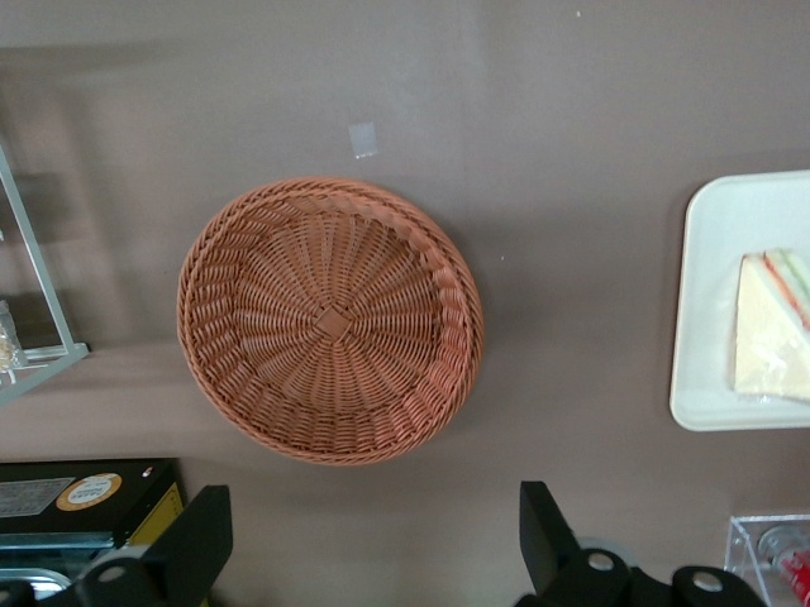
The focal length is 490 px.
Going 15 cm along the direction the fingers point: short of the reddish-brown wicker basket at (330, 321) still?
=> yes
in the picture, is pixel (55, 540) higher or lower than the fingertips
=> lower
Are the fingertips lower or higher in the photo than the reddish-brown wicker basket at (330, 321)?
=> lower
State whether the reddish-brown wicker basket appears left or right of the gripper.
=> left
